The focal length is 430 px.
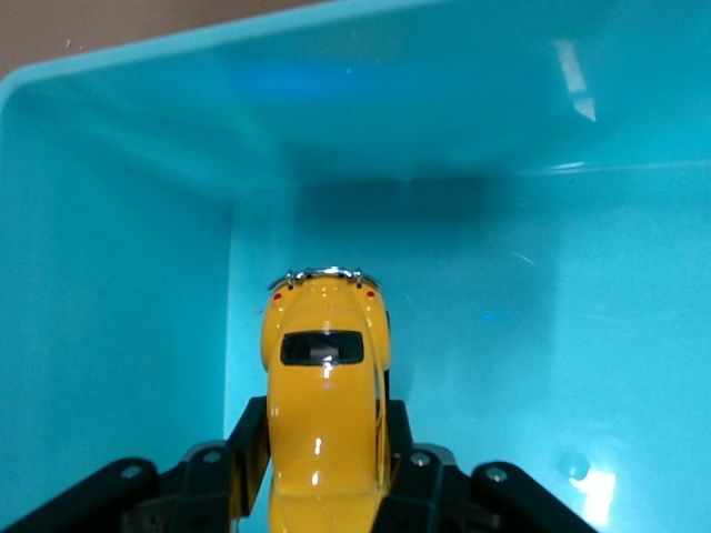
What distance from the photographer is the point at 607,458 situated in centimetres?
15.1

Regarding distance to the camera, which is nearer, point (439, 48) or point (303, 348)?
point (439, 48)

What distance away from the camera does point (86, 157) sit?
13.7cm

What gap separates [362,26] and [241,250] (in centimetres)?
13.6

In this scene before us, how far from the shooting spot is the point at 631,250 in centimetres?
15.3

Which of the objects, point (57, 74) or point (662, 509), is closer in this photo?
point (57, 74)

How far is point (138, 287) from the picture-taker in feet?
0.519

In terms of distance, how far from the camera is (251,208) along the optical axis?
0.665 feet

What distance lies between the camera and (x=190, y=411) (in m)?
0.183

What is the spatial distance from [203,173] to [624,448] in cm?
18.9

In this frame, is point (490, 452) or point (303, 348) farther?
point (490, 452)

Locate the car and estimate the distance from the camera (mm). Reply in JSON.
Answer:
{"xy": [323, 400], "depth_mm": 138}

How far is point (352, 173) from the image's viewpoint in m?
0.175

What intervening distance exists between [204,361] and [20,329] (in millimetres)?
80

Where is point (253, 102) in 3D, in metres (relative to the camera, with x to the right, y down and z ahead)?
(-0.029, -0.046, 0.119)

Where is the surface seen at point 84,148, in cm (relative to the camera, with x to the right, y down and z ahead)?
(-8.7, -3.9, 13.6)

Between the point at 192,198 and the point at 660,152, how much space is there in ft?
0.580

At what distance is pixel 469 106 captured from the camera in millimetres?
118
